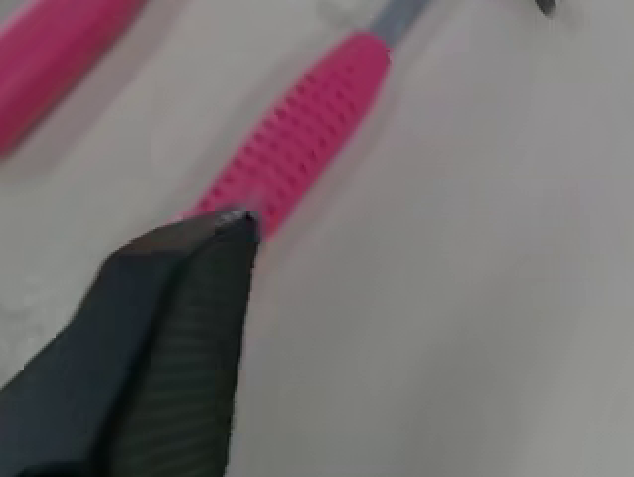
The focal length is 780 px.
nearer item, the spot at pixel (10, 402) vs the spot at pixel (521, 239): The spot at pixel (10, 402)
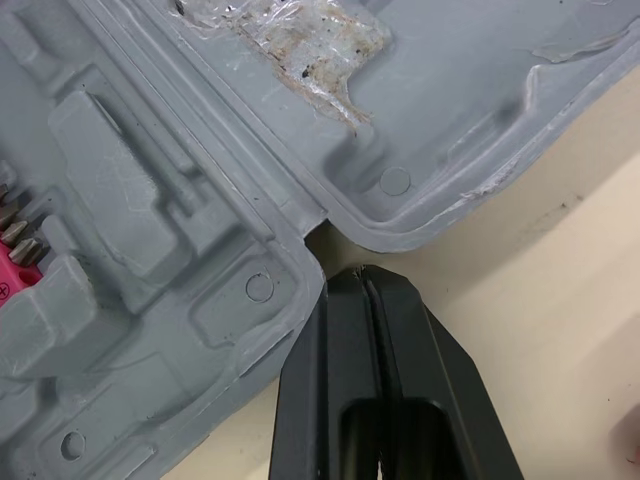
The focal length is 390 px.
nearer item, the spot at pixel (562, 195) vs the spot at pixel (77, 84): The spot at pixel (562, 195)
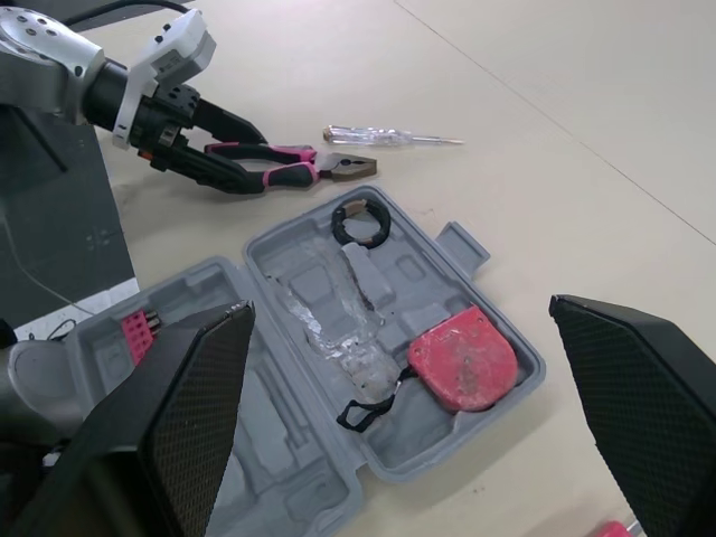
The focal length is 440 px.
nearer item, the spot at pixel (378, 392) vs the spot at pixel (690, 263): The spot at pixel (378, 392)
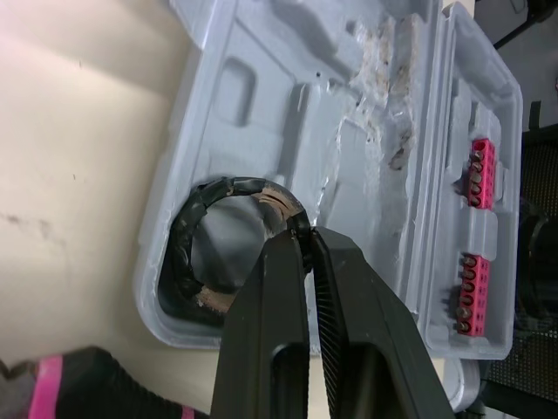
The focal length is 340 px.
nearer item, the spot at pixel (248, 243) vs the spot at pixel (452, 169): The spot at pixel (248, 243)
